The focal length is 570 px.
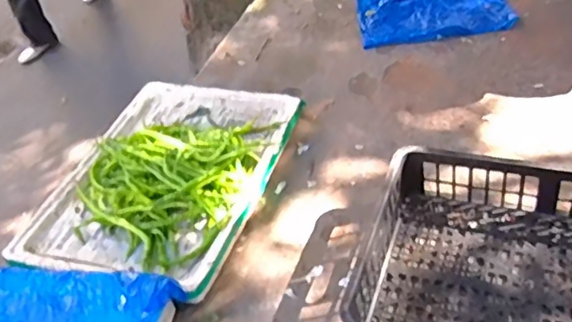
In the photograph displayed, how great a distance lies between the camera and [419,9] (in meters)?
1.701

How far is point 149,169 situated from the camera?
1236 millimetres

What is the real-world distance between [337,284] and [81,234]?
0.539 metres

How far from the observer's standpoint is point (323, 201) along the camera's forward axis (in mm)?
1215

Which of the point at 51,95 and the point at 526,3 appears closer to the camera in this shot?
the point at 526,3

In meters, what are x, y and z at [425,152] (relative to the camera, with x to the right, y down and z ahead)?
(0.269, -0.017, 1.068)

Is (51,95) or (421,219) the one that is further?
(51,95)

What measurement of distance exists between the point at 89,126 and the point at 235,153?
4.946 feet

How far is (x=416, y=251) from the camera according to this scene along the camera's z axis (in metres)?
1.077

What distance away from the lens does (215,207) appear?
46.39 inches

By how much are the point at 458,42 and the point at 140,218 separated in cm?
97.2

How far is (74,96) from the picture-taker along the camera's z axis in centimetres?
280.4

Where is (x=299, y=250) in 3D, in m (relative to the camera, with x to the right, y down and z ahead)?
(0.030, 0.178, 1.137)

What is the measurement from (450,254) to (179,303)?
51.1cm

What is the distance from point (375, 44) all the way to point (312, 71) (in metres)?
0.204

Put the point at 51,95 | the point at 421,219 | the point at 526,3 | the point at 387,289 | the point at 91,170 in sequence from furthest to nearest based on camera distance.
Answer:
the point at 51,95 > the point at 526,3 > the point at 91,170 > the point at 421,219 > the point at 387,289

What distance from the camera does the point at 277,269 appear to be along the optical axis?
3.638 feet

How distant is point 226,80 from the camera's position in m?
1.607

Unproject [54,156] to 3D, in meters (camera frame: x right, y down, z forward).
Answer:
(-0.943, -0.022, 2.469)

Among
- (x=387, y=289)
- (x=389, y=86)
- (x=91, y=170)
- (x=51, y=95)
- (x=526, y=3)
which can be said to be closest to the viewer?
(x=387, y=289)

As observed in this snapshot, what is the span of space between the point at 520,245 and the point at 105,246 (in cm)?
81.4

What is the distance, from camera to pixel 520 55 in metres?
1.459

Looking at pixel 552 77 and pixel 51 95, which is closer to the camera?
pixel 552 77
